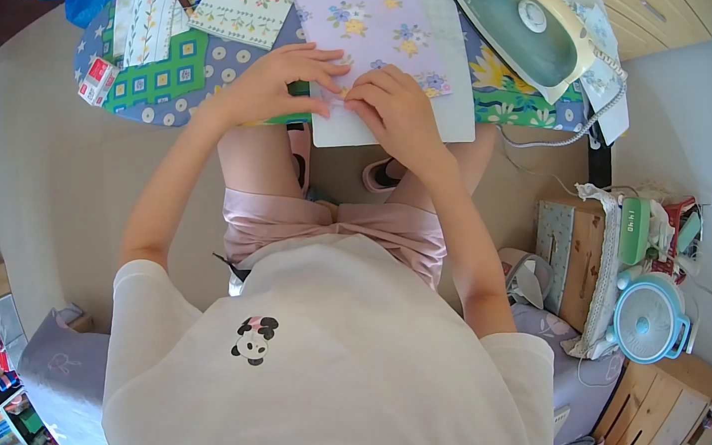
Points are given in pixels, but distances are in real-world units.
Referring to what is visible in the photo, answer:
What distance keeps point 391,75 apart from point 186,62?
24.6 centimetres

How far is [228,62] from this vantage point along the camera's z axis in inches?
12.02

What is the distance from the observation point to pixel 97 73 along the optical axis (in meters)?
0.25

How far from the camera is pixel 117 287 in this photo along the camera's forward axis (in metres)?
0.25

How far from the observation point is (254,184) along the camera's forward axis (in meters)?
0.46

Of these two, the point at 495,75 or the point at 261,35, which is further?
the point at 495,75

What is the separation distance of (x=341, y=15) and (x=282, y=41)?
80mm

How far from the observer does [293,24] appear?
0.31 meters

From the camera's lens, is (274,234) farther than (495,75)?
Yes

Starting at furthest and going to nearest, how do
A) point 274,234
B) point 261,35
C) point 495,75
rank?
point 274,234, point 495,75, point 261,35

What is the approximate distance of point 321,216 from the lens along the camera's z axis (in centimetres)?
59.0

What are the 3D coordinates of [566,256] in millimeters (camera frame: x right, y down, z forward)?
(636, 108, 763)

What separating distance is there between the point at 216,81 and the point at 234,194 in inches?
7.94

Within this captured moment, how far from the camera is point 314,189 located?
81.0 cm

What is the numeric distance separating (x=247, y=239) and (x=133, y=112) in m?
0.28

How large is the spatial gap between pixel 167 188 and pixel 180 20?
220mm

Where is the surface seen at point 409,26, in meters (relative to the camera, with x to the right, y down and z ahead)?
(0.073, -0.240, 0.320)

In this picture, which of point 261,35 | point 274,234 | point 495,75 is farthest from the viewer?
point 274,234

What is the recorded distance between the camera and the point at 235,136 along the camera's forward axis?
0.41m

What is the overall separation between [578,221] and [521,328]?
0.34 m

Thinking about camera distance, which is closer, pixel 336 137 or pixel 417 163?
pixel 417 163

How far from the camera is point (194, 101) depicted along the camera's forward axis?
305 millimetres

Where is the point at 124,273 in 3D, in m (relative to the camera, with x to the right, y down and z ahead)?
(-0.245, 0.059, 0.258)
